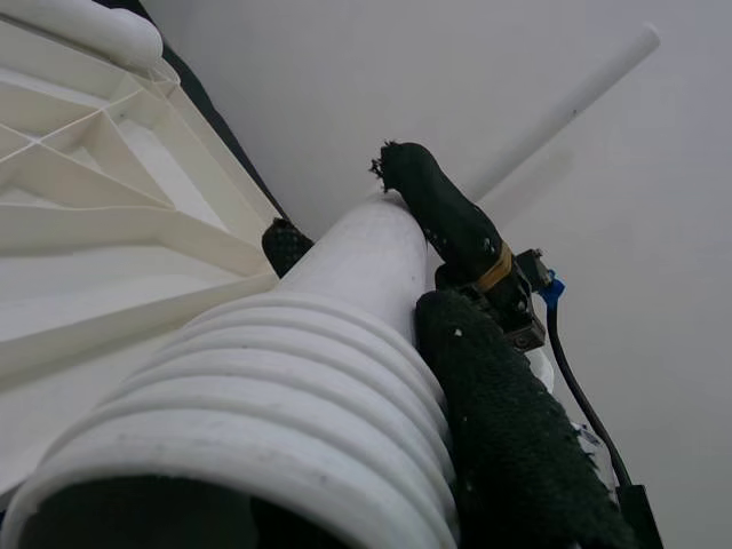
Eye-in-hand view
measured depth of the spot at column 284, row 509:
66 millimetres
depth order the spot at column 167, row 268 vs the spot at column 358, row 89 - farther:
The spot at column 358, row 89
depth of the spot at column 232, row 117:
703 millimetres
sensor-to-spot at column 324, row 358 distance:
75 millimetres
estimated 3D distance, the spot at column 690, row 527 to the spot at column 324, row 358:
734 millimetres
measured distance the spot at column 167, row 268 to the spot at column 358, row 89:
438 millimetres
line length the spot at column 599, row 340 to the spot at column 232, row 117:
606 millimetres
